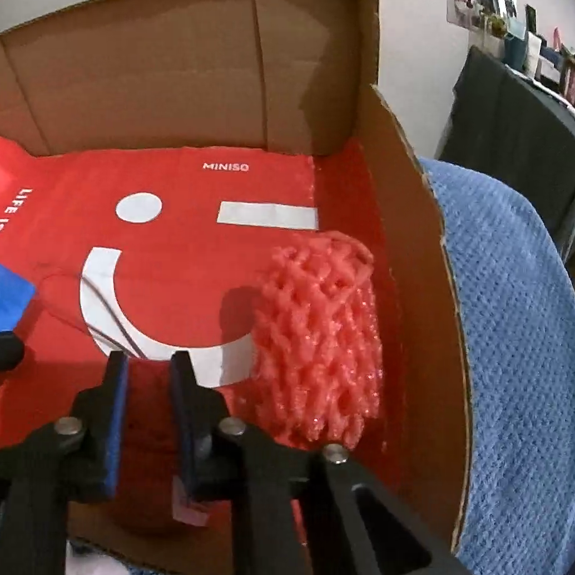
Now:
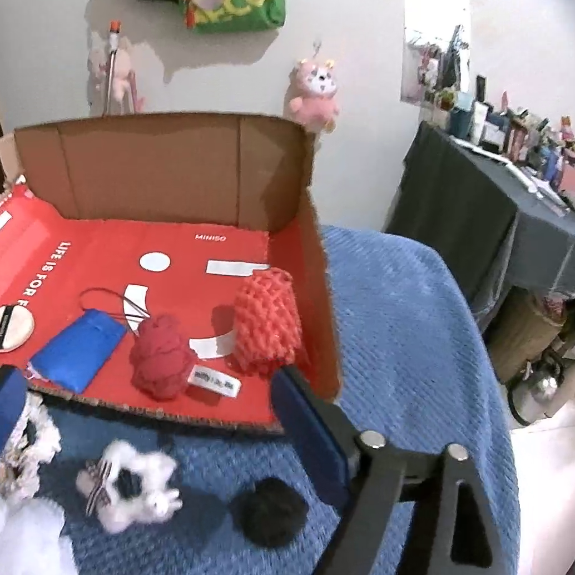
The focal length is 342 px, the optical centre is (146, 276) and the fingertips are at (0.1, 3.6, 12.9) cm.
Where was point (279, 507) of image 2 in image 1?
out of view
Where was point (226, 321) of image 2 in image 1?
[242, 316]
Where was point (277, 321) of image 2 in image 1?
[338, 360]
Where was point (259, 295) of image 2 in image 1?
[303, 294]
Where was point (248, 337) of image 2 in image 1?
[275, 385]
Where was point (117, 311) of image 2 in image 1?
[71, 289]
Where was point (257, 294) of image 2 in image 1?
[299, 293]
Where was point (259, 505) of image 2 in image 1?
out of view
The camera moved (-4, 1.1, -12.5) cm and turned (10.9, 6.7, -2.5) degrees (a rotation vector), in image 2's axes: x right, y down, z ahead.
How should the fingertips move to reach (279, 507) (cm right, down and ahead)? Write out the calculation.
In image 1: out of view, so can't triangulate
Depth by eye ~ 14.4 cm
Right of the camera ~ 7.2 cm
Down from the camera ~ 12.6 cm
Offset = (right, down, depth) - fingertips = (7.2, 12.6, 14.4) - (0.1, 3.6, 12.9) = (7.1, 9.0, 1.5) cm
If I closed now, would that point be between the fingertips? no
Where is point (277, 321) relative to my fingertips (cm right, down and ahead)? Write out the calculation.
In image 1: (338, 360)
Lens distortion: large, but it has little effect on this depth
Corrected for the turn = (338, 360) rotated by (-10.9, -6.7, 2.5) degrees = (294, 434)
Parallax in y = 434 - 321 = 113 px
Pixels from centre = 434 - 276 = 158 px
Depth = (focal length * move down - pixels from centre * move ahead) / parallax = (342 * 1.1 - 158 * (-12.5)) / 113 = (376.2 - (-1975)) / 113 = 2351.2 / 113 = 20.8 cm
Right of the camera ~ 8.5 cm
Down from the camera ~ 3.0 cm
Offset = (right, down, depth) - fingertips = (8.5, 3.0, 20.8) - (0.1, 3.6, 12.9) = (8.4, -0.6, 7.9) cm
If I closed now, would that point be between the fingertips? no
